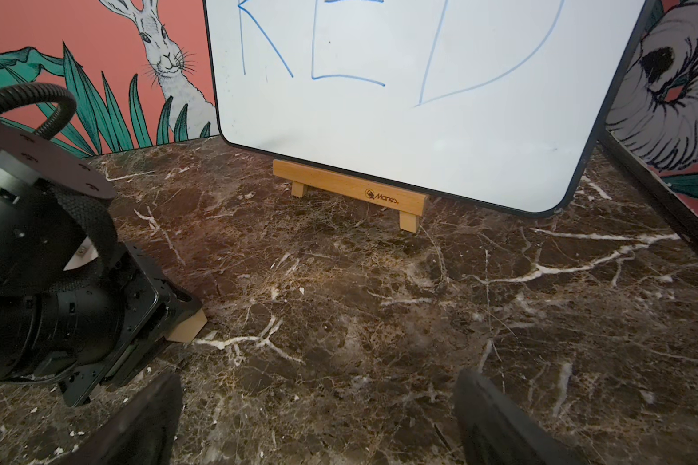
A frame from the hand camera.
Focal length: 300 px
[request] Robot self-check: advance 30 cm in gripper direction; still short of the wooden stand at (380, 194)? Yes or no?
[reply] no
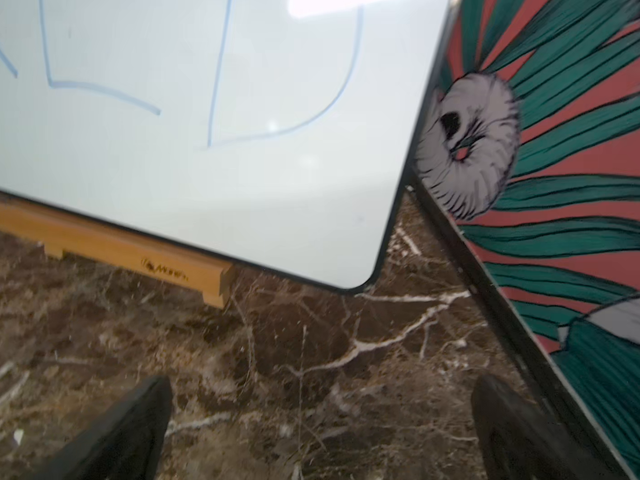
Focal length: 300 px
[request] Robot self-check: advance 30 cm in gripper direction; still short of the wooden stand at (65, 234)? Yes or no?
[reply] no
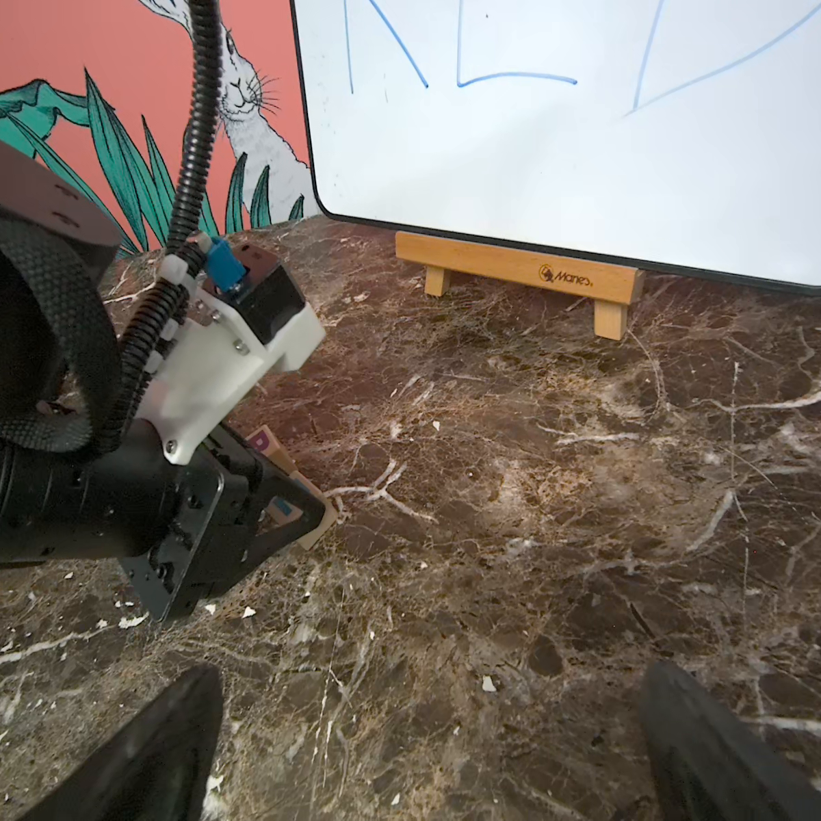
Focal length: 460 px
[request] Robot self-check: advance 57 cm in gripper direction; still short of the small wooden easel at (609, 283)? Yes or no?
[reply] no
